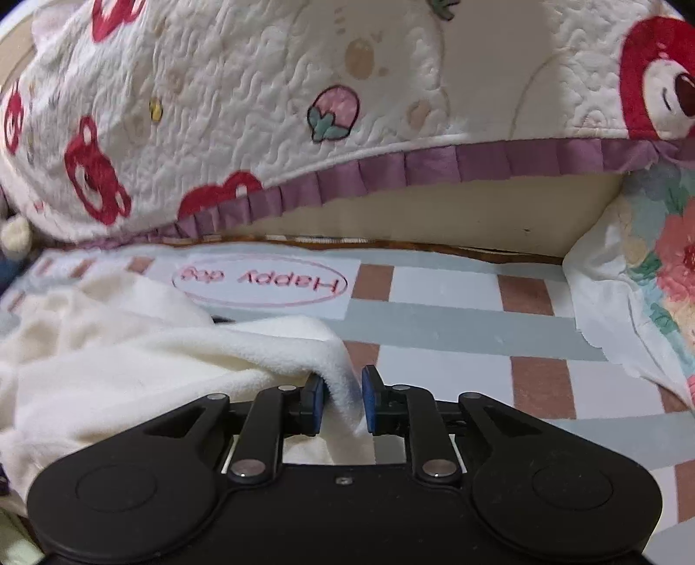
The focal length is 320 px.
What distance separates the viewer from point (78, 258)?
0.576 meters

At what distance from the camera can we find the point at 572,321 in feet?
1.048

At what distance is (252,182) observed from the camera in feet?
1.420

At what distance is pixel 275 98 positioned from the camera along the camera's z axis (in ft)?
1.120

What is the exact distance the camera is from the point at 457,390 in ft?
0.930

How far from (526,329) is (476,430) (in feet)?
0.985

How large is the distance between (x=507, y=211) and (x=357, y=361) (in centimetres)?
26.9

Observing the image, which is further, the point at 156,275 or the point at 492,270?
the point at 156,275

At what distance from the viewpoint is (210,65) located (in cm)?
31.6

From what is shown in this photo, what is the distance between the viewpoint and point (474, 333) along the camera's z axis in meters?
0.329

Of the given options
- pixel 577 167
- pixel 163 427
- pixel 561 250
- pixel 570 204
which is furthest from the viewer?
pixel 561 250

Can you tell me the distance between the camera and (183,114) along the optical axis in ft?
1.219

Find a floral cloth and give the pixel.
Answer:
(652, 283)

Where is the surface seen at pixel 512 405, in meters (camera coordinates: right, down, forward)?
(0.156, 0.098, 0.263)

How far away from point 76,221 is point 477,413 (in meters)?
0.914

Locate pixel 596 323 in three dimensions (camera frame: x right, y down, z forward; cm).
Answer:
(30.5, 2.8, 30.7)

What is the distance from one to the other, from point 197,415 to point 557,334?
36.4 centimetres

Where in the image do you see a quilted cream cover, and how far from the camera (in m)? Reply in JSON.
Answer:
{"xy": [260, 108], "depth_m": 0.353}

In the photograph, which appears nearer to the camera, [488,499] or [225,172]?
[488,499]
